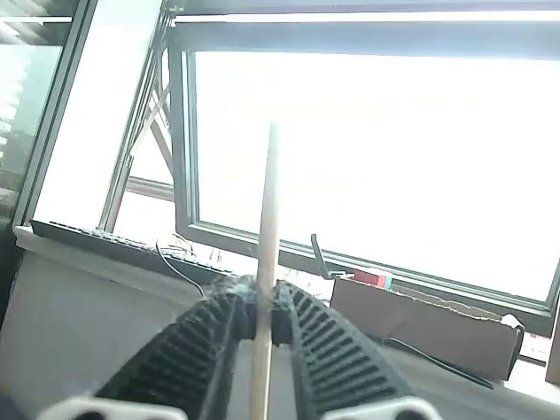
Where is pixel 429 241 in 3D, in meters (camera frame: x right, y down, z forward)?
(0.290, 0.061, 0.772)

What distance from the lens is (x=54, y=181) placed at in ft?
2.220

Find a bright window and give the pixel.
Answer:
(394, 157)

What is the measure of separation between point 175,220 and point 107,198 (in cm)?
21.6

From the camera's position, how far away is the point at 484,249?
73.0 cm

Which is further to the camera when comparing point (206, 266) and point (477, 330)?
point (206, 266)

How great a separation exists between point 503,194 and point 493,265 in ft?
0.446

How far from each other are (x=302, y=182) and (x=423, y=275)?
31.0 centimetres

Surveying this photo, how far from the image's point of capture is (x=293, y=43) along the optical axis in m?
0.764

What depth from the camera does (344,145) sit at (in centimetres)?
79.4

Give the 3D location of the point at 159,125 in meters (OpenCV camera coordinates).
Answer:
(-0.312, -0.218, 1.040)

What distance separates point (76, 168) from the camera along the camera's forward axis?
2.334 ft

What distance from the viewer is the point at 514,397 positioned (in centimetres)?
35.0

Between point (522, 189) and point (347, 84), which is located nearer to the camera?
point (522, 189)

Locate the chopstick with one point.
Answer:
(269, 201)

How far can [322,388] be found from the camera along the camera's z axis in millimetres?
82

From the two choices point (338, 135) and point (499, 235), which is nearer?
point (499, 235)

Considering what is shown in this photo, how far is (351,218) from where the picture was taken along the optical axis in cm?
83.0

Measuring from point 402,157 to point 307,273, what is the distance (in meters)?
0.305
